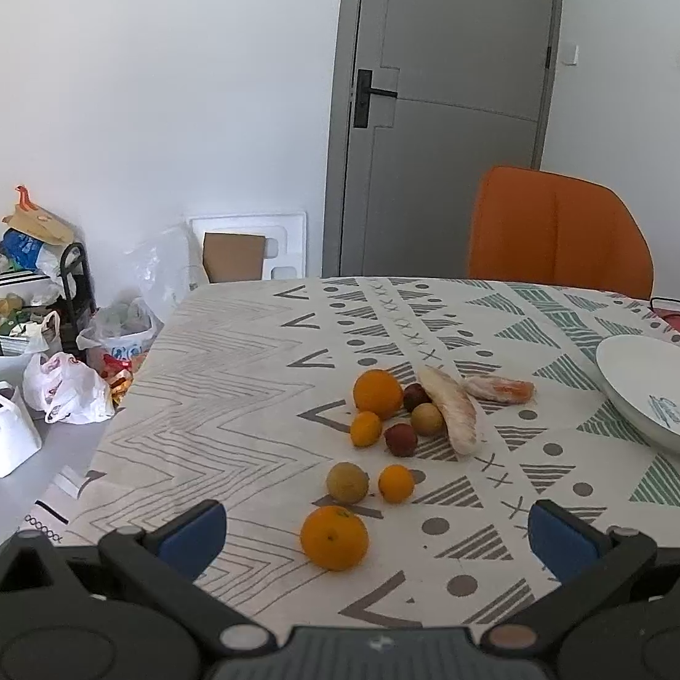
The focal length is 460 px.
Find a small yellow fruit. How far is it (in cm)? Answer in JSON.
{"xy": [348, 482], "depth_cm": 29.1}
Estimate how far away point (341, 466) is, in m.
0.297
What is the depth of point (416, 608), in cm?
23.6
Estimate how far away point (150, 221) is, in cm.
153.8
